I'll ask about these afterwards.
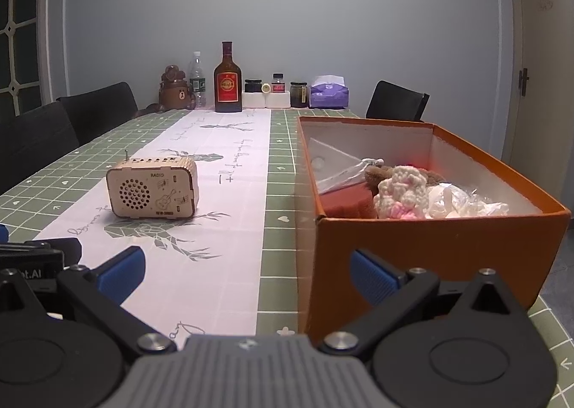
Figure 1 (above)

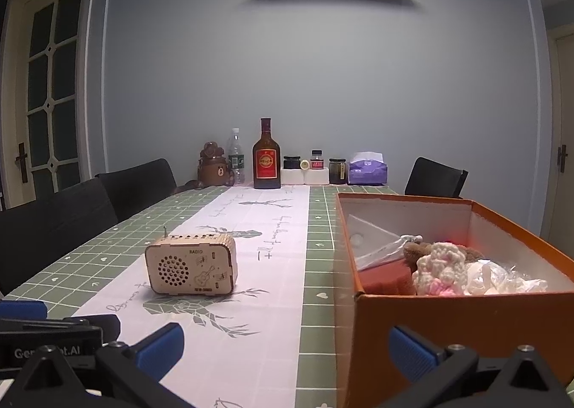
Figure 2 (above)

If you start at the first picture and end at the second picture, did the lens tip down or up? up
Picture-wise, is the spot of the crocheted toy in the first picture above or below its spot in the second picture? above
